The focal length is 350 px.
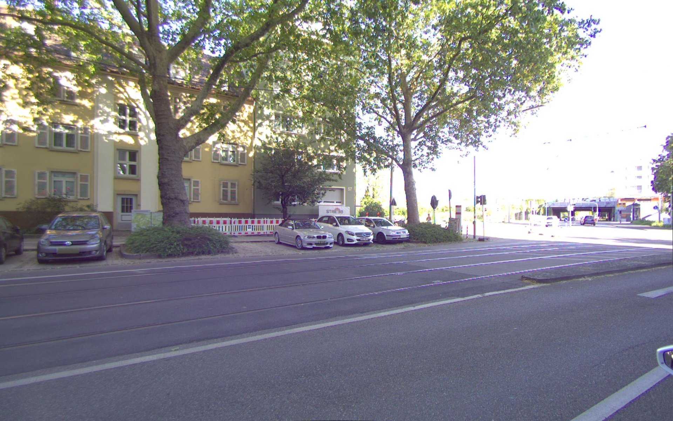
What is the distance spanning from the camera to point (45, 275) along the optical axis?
7.77 metres

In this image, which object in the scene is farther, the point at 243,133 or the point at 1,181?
the point at 243,133

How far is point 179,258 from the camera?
11.8 metres

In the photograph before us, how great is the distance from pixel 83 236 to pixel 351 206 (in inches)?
931

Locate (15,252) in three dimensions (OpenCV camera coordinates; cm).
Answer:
(-1175, 139, 1254)

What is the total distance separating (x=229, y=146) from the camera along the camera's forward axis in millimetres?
27208

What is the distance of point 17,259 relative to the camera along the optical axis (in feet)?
36.5

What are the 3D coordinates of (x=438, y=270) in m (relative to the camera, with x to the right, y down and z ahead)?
(2.47, 1.37, 8.59)

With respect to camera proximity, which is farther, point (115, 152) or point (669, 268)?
point (115, 152)

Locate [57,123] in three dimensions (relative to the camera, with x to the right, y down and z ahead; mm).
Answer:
(-17676, -5377, 21653)

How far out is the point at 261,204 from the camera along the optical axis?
27985 mm

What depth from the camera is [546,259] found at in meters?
11.2

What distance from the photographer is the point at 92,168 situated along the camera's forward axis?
2224 cm

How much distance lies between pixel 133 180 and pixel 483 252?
2227 cm

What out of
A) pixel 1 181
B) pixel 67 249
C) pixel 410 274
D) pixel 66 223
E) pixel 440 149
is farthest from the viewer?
pixel 440 149

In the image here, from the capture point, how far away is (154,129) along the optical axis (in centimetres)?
1390

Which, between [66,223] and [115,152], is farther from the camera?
[115,152]

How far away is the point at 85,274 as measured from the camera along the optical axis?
7.92m

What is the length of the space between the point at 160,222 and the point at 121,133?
1283 centimetres

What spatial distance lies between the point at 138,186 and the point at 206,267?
18.0 m

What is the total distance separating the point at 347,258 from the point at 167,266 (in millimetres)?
5102

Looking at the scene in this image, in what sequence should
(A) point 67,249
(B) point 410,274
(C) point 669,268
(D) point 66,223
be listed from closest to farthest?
(B) point 410,274, (C) point 669,268, (A) point 67,249, (D) point 66,223

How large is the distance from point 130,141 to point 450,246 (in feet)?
70.4
